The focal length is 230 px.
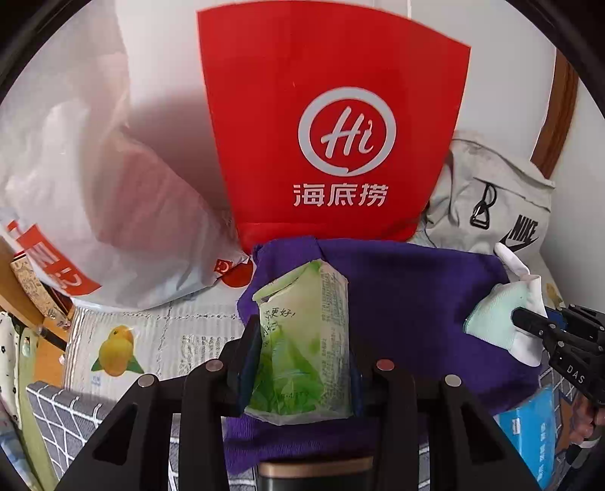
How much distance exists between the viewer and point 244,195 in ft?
0.717

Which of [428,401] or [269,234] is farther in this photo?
[269,234]

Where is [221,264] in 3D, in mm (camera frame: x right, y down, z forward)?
(-92, 2, 267)

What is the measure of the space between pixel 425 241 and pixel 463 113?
0.247 metres

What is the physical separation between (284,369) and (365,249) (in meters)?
0.195

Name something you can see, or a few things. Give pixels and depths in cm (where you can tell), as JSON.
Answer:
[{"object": "purple cloth", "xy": [408, 302], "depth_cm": 24.5}, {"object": "glove", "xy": [498, 317]}, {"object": "white plastic bag", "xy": [93, 188]}, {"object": "green tissue pack", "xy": [302, 340], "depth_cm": 9.3}, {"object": "blue box", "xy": [529, 434]}, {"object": "bed cover", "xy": [151, 340], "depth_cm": 21.1}]

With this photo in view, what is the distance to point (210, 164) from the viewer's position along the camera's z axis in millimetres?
272

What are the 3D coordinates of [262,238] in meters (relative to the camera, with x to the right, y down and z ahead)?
(-0.041, -0.027, 0.266)

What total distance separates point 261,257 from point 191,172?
16.1 centimetres

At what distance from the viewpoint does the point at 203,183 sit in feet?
0.906

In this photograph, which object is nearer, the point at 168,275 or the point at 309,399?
the point at 309,399

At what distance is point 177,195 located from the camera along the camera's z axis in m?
0.186

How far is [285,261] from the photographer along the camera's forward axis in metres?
0.242

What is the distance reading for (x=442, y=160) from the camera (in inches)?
7.48

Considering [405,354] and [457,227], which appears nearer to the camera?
[405,354]

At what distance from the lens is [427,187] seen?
0.218m

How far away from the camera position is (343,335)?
0.097 m

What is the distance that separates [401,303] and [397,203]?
0.367 feet
